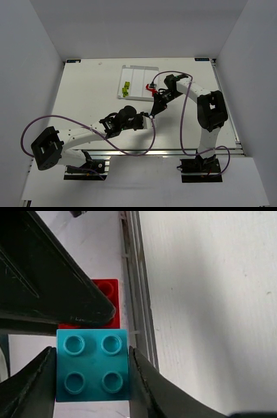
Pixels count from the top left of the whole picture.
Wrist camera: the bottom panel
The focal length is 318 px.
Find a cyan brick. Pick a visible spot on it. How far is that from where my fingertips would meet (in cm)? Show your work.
Where the fingertips would meet: at (94, 356), depth ≈ 14.9 cm
Cyan brick: at (93, 363), depth ≈ 13.7 cm
Forward = object depth - fingertip depth = 13.7 - 14.9 = -1.2 cm
Right of the fingertips ≈ 0.0 cm
Down from the fingertips ≈ 0.2 cm
Straight-line distance = √(forward² + right² + down²) = √((-1.2)² + 0.0² + 0.2²) = 1.2 cm
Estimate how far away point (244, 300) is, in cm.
23.9
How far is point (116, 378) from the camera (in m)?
0.136
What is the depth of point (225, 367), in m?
0.255
